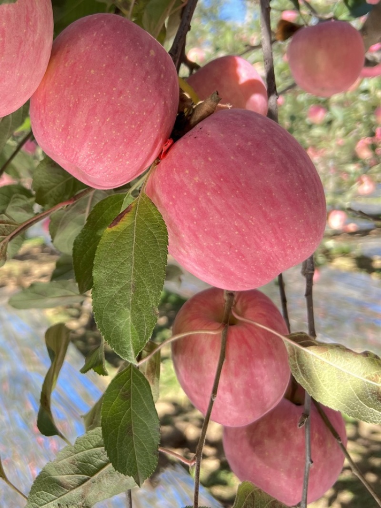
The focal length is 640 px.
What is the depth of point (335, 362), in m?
0.35
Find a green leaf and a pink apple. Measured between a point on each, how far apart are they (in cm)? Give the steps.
Green leaf: pixel (130, 277), depth: about 30.2 cm
Pink apple: pixel (238, 200), depth: about 31.1 cm
Difference in the image plane: about 6.3 cm
Depth difference = 31.1 - 30.2 = 0.9 cm
Straight-line distance = sqrt(difference in the image plane^2 + depth difference^2) = sqrt(6.3^2 + 0.9^2) = 6.4 cm
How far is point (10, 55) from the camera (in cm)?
26.6
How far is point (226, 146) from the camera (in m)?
0.31
